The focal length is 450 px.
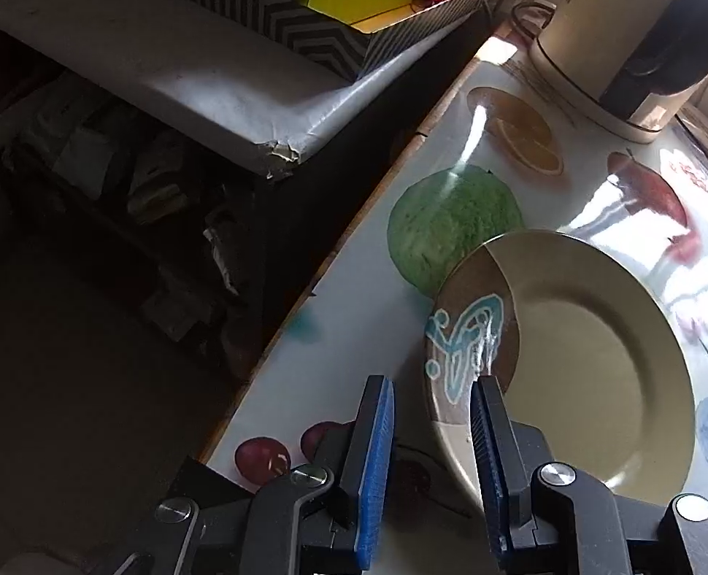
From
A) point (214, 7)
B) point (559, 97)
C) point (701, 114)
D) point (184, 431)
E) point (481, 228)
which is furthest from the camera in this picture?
point (184, 431)

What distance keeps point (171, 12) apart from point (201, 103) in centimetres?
11.4

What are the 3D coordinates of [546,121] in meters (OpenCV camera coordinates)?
(0.133, -0.119, 0.282)

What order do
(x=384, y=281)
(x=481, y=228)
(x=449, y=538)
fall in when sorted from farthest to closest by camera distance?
(x=481, y=228)
(x=384, y=281)
(x=449, y=538)

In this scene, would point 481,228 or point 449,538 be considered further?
point 481,228

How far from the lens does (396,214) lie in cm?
20.8

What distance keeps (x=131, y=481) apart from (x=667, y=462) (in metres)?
0.767

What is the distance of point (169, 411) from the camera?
0.726 meters

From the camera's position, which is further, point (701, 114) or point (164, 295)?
point (164, 295)

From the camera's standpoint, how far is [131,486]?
0.648 metres

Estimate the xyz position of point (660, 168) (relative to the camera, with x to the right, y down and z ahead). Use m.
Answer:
(0.252, -0.100, 0.302)

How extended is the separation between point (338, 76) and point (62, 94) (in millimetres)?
468

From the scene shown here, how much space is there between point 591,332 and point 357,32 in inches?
8.04

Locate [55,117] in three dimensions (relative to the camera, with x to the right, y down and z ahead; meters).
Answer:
(-0.405, -0.214, 0.467)

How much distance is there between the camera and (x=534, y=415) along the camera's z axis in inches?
6.51

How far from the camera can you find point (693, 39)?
17.6 cm

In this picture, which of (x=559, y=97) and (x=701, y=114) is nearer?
(x=559, y=97)

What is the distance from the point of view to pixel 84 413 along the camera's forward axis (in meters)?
0.683

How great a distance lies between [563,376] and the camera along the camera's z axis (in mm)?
177

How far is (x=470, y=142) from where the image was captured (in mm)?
246

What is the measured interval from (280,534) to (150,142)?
1.723ft

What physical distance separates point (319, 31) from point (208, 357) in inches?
25.18

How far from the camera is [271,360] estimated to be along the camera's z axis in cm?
16.5
